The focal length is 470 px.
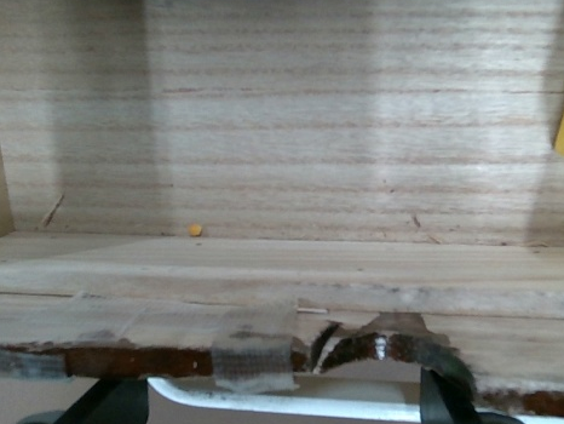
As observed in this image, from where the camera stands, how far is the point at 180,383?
16.2cm

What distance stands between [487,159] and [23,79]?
0.564 ft

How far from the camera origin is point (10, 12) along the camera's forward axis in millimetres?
174

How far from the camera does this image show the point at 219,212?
7.07 inches

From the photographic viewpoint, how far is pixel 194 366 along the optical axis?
0.415ft

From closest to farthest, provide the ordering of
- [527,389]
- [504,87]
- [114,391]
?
[527,389], [114,391], [504,87]

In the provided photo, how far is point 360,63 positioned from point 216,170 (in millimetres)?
64

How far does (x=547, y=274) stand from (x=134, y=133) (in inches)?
5.97

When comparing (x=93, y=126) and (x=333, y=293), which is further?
(x=93, y=126)

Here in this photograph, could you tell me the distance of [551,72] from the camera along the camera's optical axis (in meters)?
0.149

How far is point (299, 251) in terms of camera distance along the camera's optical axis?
0.168 metres

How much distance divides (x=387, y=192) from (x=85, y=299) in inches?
4.24

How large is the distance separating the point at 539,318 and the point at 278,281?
79mm

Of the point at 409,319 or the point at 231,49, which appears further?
the point at 231,49

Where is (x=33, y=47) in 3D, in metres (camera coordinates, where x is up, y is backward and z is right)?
(0.060, -0.176, -0.091)

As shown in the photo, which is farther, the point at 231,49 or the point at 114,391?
the point at 231,49

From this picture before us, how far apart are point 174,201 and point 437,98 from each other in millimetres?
103

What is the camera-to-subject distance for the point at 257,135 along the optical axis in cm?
17.0

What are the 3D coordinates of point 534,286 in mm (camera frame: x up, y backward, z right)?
(-23, -139, 78)

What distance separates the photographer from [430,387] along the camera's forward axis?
5.34 inches

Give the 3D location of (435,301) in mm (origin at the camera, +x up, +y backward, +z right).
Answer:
(-27, -140, 46)

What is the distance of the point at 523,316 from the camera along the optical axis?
13.6cm

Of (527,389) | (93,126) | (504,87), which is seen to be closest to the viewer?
(527,389)
